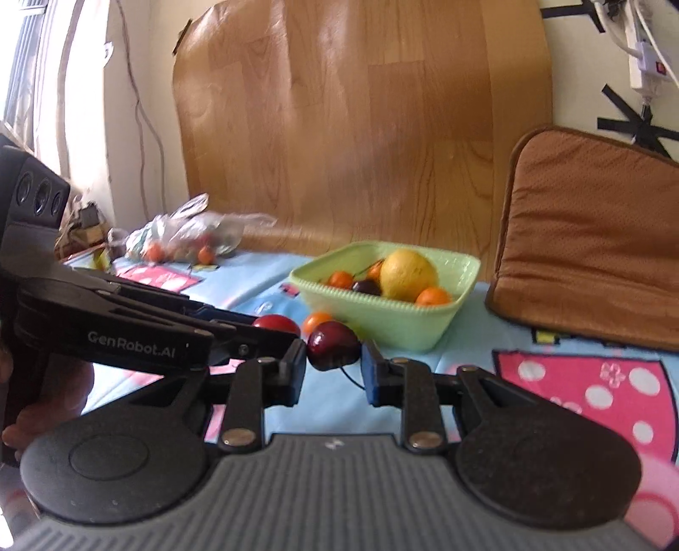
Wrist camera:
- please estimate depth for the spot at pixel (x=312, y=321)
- 282 mm
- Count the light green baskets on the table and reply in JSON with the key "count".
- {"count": 1}
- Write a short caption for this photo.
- Gripper holding a cherry near a fruit basket
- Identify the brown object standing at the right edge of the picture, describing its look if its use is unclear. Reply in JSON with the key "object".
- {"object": "brown quilted fabric item with dark edging"}
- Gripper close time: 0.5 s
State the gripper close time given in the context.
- The gripper close time is 0.5 s.
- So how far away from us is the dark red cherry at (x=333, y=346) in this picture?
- 139 mm
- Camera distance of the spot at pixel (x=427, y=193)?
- 450 mm
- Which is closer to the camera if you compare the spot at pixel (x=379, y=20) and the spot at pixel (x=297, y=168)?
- the spot at pixel (x=379, y=20)
